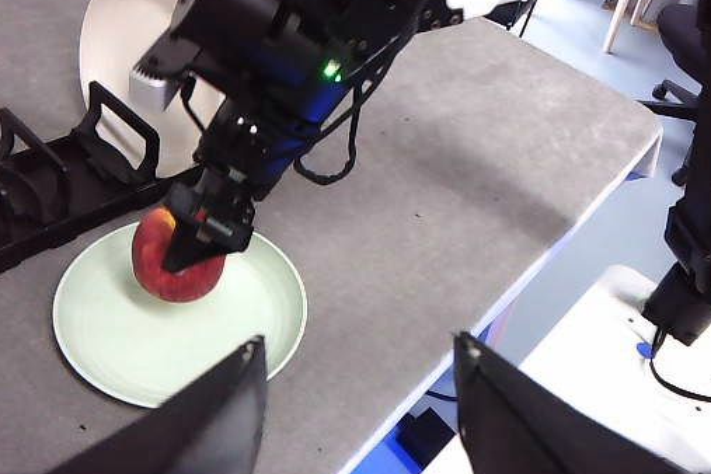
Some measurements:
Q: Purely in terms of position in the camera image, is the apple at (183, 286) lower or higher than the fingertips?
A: higher
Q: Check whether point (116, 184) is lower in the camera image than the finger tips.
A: no
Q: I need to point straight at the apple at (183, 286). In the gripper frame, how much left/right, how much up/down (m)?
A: left: 0.137 metres; down: 0.144 metres
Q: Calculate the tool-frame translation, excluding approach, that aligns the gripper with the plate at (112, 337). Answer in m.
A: left: 0.198 metres; down: 0.190 metres
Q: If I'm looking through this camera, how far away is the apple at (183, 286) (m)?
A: 0.493 metres
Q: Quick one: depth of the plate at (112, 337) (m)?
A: 0.511 metres
